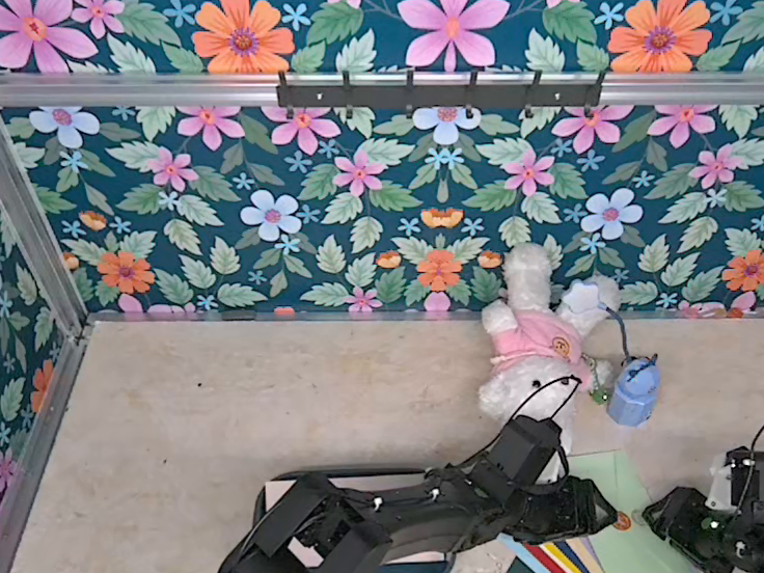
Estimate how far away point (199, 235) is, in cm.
114.3
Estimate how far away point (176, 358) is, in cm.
117.7
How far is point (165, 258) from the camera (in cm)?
117.2
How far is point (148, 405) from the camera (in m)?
1.12
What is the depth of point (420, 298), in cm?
124.4
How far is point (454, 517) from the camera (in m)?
0.71
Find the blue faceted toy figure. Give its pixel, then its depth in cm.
(638, 380), 103.2 cm
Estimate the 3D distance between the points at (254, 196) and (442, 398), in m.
0.40
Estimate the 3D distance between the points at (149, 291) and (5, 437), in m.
0.31
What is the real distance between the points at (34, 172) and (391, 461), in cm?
63.8
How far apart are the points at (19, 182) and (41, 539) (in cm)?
48.8
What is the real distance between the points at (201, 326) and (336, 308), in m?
0.23
